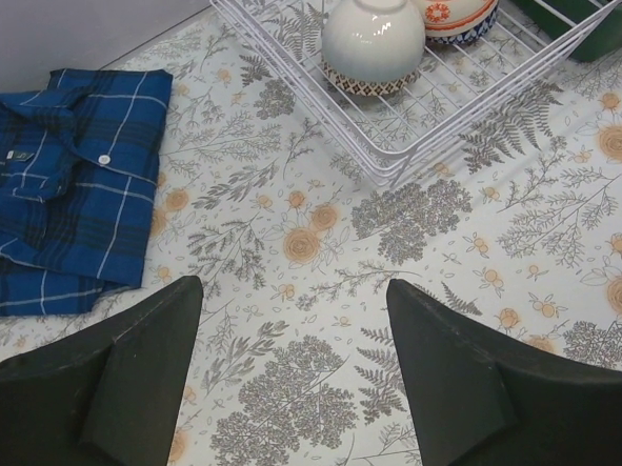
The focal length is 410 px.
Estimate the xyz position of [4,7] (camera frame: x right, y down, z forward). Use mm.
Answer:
(-352, -259, 460)

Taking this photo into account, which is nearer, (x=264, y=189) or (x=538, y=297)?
(x=538, y=297)

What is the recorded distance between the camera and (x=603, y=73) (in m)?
0.49

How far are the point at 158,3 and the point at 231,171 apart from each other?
10.92 inches

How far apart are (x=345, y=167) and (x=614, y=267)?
0.956 ft

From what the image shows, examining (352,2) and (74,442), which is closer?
(74,442)

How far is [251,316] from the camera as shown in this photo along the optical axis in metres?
0.43

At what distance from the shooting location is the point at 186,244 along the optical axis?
46.6 centimetres

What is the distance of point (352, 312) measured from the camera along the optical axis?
424mm

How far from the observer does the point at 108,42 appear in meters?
0.56

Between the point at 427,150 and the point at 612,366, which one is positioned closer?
the point at 612,366

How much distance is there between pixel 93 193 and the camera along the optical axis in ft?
1.51

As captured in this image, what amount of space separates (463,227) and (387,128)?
0.479 feet

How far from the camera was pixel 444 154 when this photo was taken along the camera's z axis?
0.47 meters

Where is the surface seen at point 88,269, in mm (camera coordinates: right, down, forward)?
(-242, 40, 440)

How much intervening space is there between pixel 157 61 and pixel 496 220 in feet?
1.58

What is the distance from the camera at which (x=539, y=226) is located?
437 millimetres

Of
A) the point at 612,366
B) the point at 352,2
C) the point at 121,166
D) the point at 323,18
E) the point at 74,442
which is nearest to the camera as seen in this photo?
the point at 74,442

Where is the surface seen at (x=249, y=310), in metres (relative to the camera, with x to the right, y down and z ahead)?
(-0.065, 0.082, 0.434)

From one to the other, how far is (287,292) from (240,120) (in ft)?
0.75

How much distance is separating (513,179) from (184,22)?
0.49 metres

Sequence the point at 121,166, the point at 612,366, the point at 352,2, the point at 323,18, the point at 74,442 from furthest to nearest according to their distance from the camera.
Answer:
the point at 323,18
the point at 121,166
the point at 352,2
the point at 612,366
the point at 74,442

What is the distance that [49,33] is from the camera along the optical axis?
0.51 meters
